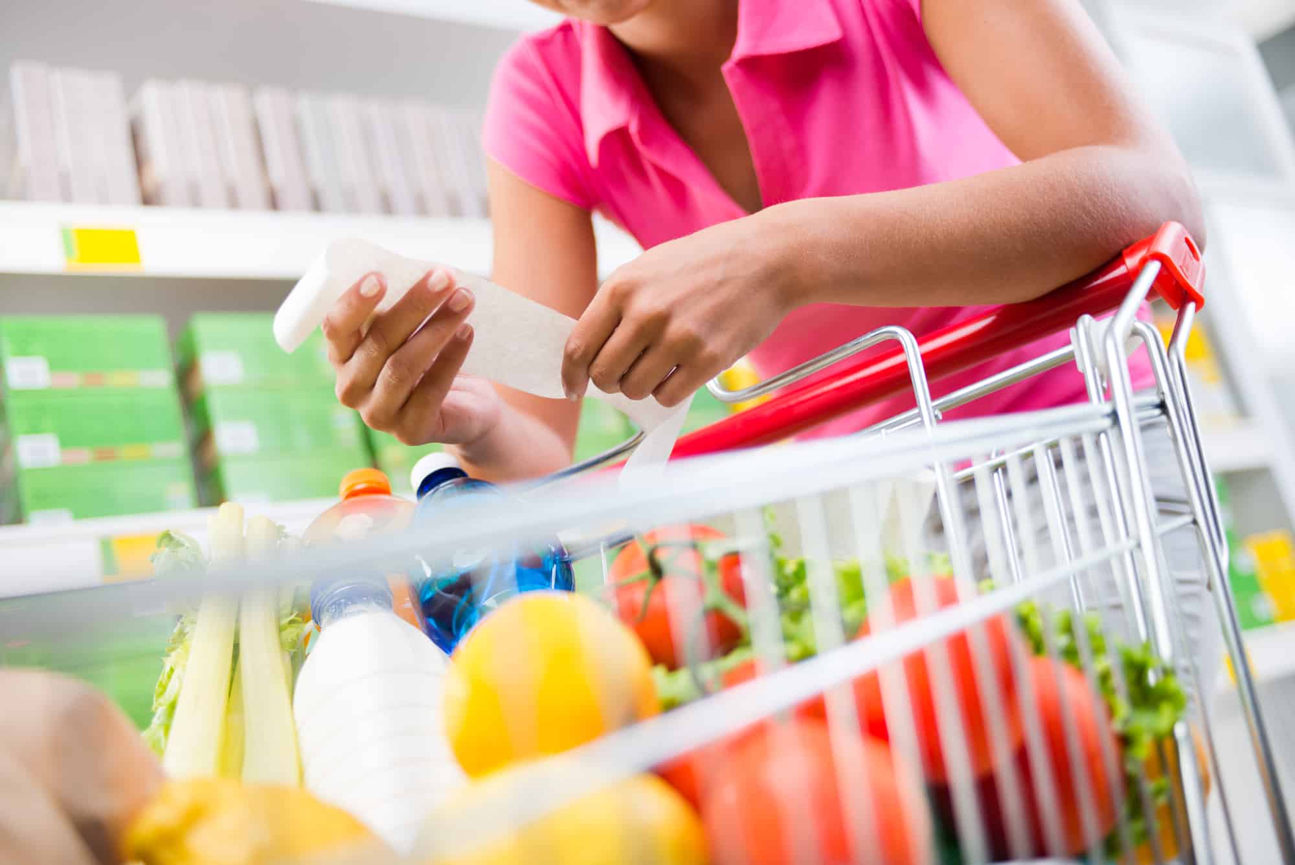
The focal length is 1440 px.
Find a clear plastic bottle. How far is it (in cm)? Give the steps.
Pixel: (373, 714)
Endpoints: (344, 579), (401, 851)
Size in pixels = sqrt((401 - 344)^2 + (851 - 579)^2) = 278 px
Physical size ≈ 12.8 cm
Depth = focal length * physical size / size in pixels = 1440 * 12.8 / 278 = 66.3 cm
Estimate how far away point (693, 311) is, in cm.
86.2
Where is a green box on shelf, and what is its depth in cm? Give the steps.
Pixel: (103, 490)
Endpoints: (17, 495), (191, 483)
Size in pixels = sqrt((191 - 17)^2 + (495 - 483)^2) = 174 px
Physical size ≈ 19.9 cm
Depth = focal length * physical size / size in pixels = 1440 * 19.9 / 174 = 164.7 cm
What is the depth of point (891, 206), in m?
0.88
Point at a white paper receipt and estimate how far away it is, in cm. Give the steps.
Pixel: (496, 337)
Endpoints: (309, 271), (682, 418)
Size in pixels = sqrt((682 - 309)^2 + (418 - 271)^2) = 401 px
Physical size ≈ 24.3 cm
Depth = focal length * physical size / size in pixels = 1440 * 24.3 / 401 = 87.3 cm
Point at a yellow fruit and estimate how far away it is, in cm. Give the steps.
Pixel: (544, 680)
Endpoints: (445, 719), (640, 644)
Size in pixels = sqrt((640 - 445)^2 + (719 - 644)^2) = 209 px
Physical size ≈ 8.4 cm
Depth = focal length * physical size / size in pixels = 1440 * 8.4 / 209 = 57.9 cm
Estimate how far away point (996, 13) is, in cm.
99.9
